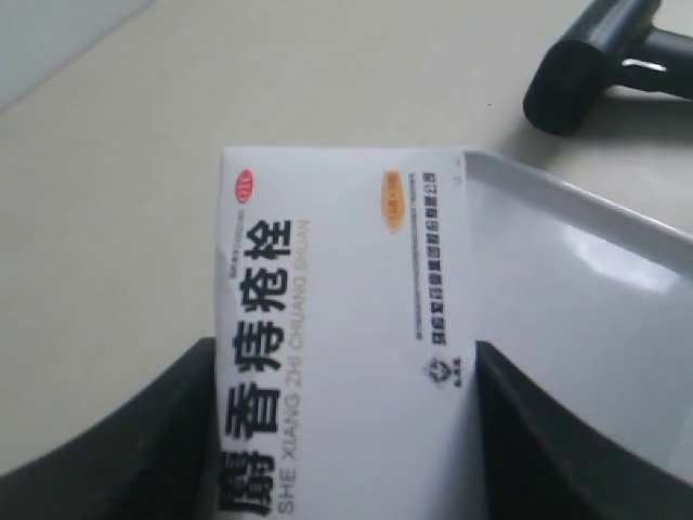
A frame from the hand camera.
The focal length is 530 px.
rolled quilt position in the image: not in the image
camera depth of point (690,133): 343mm
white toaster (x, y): white toaster not found
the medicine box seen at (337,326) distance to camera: 98mm
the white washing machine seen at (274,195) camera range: not found
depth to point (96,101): 416mm
